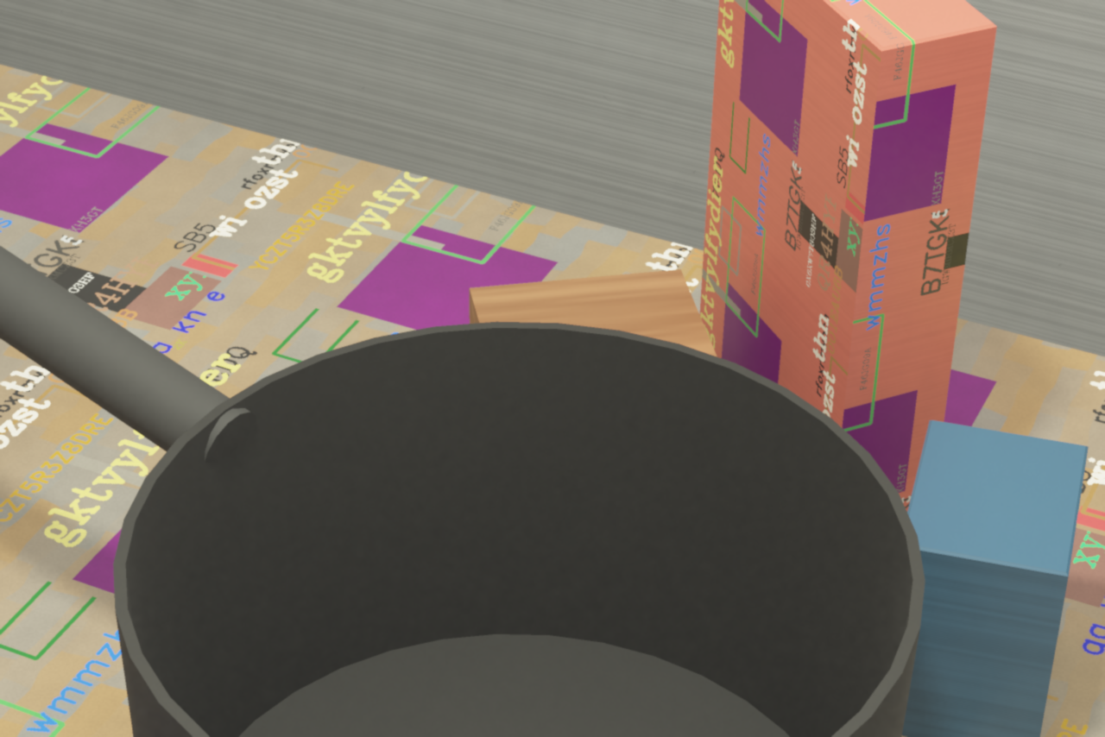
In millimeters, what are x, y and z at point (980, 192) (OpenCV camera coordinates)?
(186, -77, 1111)

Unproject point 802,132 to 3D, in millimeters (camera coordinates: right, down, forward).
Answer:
(75, -70, 761)

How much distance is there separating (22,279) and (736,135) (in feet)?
0.762

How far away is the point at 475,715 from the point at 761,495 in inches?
4.32

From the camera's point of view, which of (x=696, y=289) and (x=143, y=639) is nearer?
(x=143, y=639)

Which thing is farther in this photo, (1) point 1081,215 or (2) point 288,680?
(1) point 1081,215

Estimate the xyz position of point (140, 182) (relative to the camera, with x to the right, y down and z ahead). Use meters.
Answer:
(-0.160, -0.072, 0.990)

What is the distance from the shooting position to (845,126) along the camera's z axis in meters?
0.736

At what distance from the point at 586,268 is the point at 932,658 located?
0.879 feet

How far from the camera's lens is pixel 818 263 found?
2.530 ft

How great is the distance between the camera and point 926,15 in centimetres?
72.3

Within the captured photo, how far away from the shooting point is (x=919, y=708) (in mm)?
738

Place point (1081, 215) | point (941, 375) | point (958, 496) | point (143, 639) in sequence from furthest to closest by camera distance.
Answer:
point (1081, 215) → point (941, 375) → point (958, 496) → point (143, 639)

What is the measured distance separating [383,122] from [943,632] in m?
0.584

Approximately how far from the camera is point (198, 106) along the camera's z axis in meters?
1.281

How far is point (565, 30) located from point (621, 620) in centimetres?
45.9

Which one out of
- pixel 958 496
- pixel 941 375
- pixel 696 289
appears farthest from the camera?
pixel 696 289

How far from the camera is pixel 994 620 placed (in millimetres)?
712

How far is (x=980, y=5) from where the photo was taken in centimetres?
106.3

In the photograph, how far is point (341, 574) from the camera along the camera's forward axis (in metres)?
0.741

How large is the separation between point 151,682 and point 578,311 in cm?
26.0

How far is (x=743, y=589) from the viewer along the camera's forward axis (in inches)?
28.80

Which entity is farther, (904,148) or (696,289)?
(696,289)
